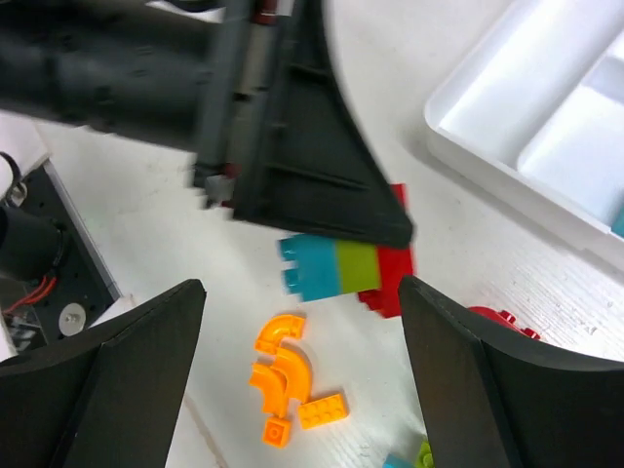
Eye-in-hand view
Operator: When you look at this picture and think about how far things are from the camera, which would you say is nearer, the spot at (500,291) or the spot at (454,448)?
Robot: the spot at (454,448)
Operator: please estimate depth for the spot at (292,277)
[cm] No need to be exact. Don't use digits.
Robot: eighteen centimetres
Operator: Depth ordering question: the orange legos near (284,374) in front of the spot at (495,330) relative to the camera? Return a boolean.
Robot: false
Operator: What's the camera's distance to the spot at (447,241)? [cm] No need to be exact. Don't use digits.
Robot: twenty-eight centimetres
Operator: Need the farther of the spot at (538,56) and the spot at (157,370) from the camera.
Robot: the spot at (538,56)
